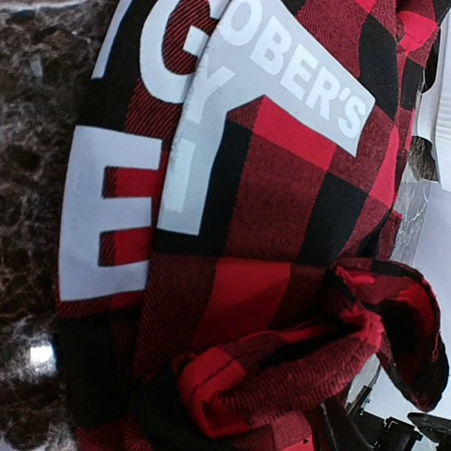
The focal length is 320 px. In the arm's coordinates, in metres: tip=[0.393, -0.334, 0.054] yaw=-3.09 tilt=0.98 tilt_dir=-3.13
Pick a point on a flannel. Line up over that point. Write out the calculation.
Flannel: at (261, 291)
Where the gripper would land: (195, 350)
Offset right in the image ~ 0.021 m
Offset up in the image ~ 0.022 m
Image right, in the arm's axes = (cos(yaw), sin(yaw)) = (cos(-3.09), sin(-3.09)) = (-0.999, -0.052)
Image up, in the arm's axes = (-sin(yaw), cos(yaw)) = (0.052, -0.999)
Move = offset right * image right + offset up * image up = 0.021 * (-0.999, -0.052) + 0.022 * (0.052, -0.999) = (-0.020, -0.023) m
Target = tip + move = (0.393, -0.334) + (-0.020, -0.023) = (0.373, -0.357) m
Length of the move = sqrt((-0.020)**2 + (-0.023)**2) = 0.030 m
Lined up already (within 0.02 m)? 0.030 >= 0.02, so no
